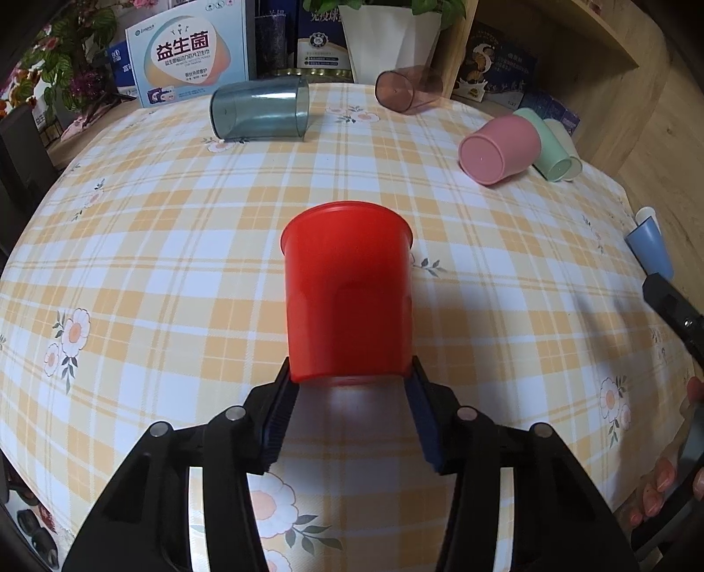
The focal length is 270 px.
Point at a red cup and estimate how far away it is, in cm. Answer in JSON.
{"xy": [346, 251], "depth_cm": 9.2}
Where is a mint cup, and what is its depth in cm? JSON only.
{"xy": [553, 163], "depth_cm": 25.7}
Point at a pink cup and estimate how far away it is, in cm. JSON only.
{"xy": [504, 148], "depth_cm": 19.9}
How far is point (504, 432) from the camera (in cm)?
6.7
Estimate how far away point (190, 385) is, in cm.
12.1
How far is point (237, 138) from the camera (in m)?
0.23
